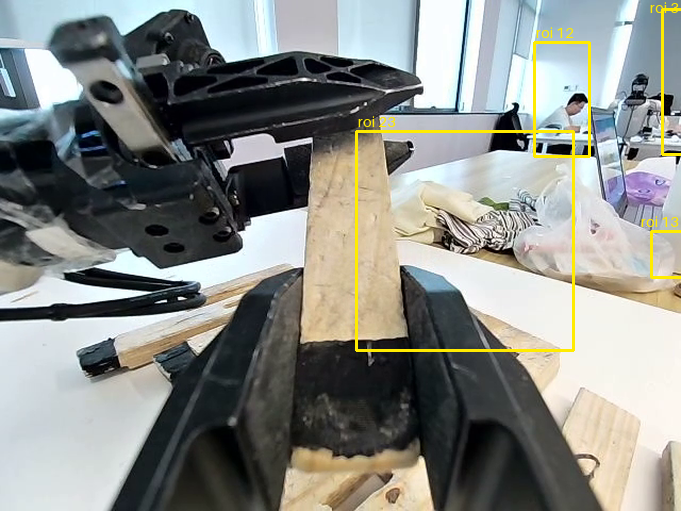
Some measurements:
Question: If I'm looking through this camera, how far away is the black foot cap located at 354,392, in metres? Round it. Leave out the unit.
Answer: 0.08

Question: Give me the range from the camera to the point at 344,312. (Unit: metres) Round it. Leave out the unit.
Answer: 0.09

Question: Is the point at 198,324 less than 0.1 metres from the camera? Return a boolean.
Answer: false

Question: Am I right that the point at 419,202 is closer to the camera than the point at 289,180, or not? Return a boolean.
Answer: false

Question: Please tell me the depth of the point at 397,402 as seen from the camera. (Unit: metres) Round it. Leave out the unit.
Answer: 0.08

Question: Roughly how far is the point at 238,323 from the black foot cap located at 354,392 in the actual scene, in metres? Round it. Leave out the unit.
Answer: 0.03

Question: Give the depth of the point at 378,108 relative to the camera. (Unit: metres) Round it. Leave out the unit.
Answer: 0.11

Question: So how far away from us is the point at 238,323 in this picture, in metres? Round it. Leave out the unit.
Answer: 0.07

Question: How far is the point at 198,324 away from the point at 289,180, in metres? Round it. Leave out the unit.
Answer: 0.20

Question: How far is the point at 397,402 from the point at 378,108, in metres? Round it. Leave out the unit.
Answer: 0.09

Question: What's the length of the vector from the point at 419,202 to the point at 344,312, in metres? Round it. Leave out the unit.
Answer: 0.48

